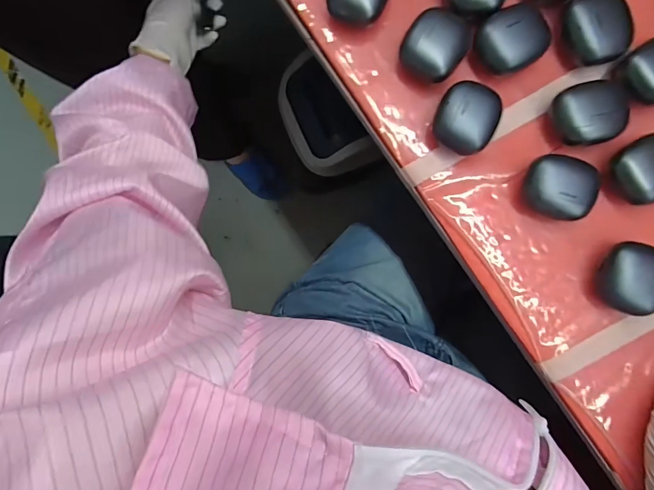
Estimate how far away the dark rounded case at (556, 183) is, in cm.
31.8
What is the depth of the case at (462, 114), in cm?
32.2
